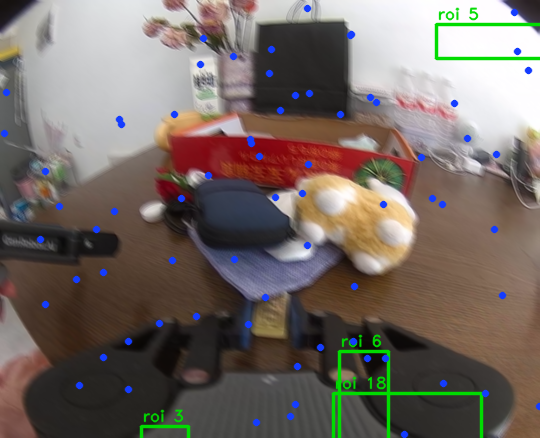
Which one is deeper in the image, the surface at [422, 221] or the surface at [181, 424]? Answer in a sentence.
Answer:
Checking the surface at [181, 424] against the surface at [422, 221], the farther from the camera turns out to be the surface at [422, 221].
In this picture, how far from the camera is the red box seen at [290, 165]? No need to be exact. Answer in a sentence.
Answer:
The estimated depth of the red box seen at [290, 165] from the camera is 29 cm.
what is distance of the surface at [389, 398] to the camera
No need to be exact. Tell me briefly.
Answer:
The scene depth at the surface at [389, 398] is 4 cm.
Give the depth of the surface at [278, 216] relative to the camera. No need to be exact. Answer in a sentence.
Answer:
The distance from the camera to the surface at [278, 216] is 18 cm.
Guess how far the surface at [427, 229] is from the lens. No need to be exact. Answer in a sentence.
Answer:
The photo places the surface at [427, 229] at a depth of 26 cm.
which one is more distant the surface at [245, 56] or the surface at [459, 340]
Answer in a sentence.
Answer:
Between the surface at [245, 56] and the surface at [459, 340], the one lying at greater depth is the surface at [245, 56].
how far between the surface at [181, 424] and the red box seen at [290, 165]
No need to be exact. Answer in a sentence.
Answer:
The real-world distance between the surface at [181, 424] and the red box seen at [290, 165] is approximately 28 cm.
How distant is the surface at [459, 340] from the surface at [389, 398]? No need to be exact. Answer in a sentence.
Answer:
The direct distance between the surface at [389, 398] and the surface at [459, 340] works out to 15 cm.
